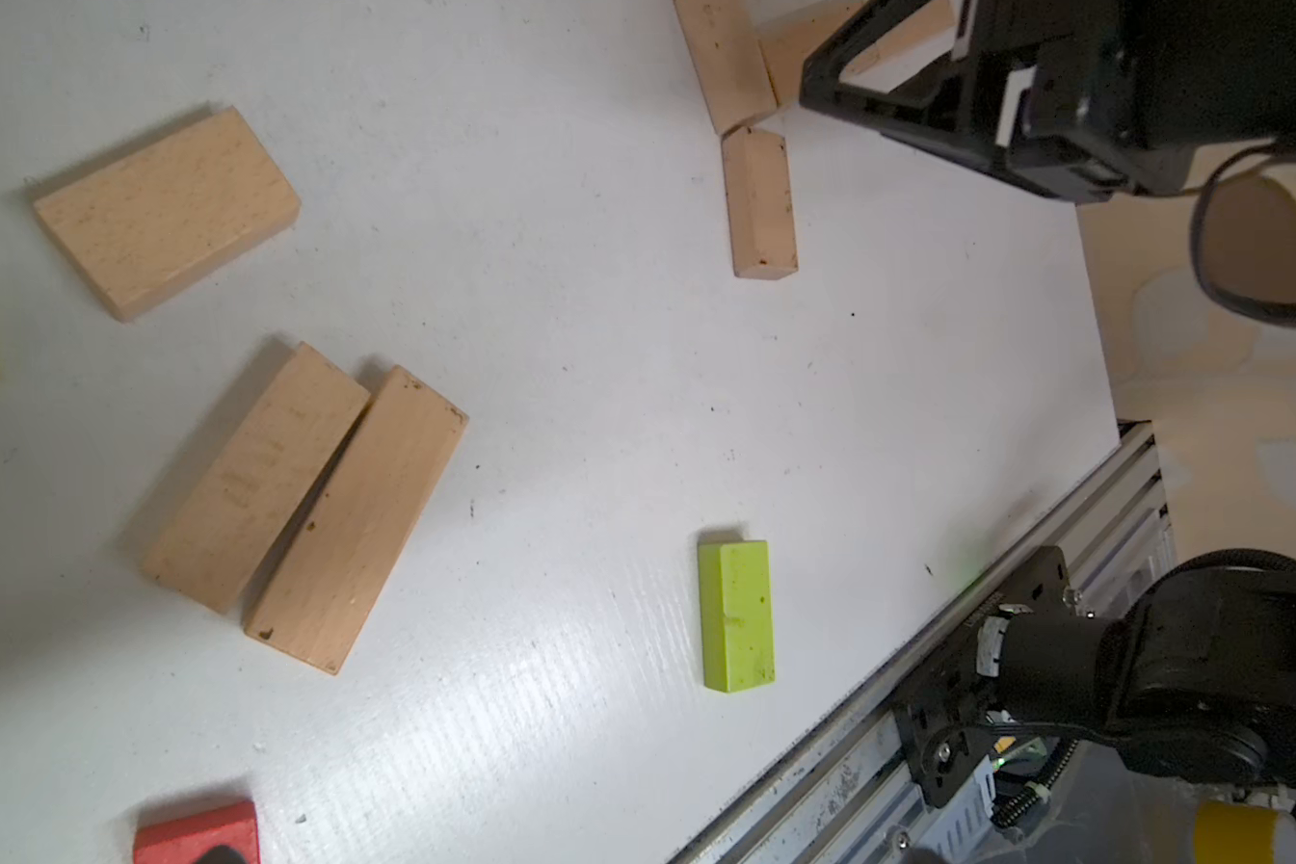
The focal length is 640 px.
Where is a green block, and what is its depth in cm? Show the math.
Position in the image: (733, 564)
Edges: (701, 619), (771, 615)
Apparent size = √((771 − 701)² + (619 − 615)²) = 70 px
True size ≈ 3.2 cm
Distance from the camera = focal length × true size / apparent size = 640 × 3.2 / 70 = 29.3 cm
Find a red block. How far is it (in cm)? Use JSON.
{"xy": [168, 846], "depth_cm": 16.9}
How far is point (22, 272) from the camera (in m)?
0.167
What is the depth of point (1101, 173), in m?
0.196
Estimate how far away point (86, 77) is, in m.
0.175
